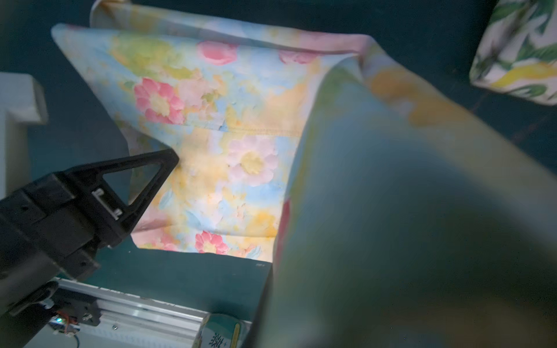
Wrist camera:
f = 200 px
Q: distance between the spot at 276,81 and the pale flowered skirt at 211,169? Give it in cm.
roughly 10.4cm
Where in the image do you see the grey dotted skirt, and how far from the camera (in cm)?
not in the image
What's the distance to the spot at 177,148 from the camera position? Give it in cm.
roughly 19.0cm
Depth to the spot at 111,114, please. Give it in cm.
roughly 18.7cm
